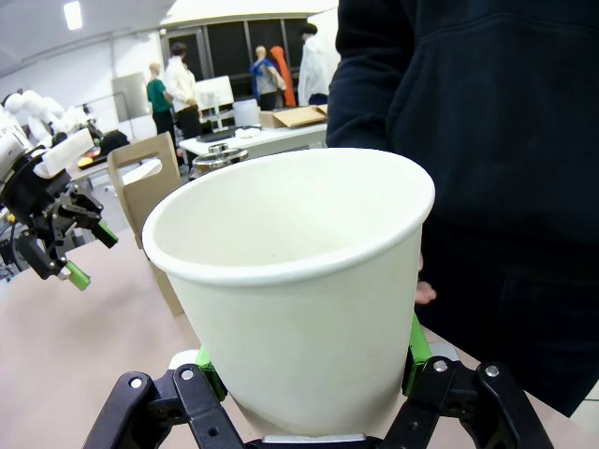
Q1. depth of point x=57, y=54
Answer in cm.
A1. 430.4 cm

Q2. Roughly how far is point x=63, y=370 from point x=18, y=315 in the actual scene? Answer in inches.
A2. 9.7 in

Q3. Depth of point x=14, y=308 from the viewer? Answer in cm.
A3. 48.6 cm

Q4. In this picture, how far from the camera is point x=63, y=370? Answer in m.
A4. 0.345 m

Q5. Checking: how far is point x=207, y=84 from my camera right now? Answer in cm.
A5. 453.9 cm

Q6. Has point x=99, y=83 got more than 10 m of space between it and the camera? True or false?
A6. false

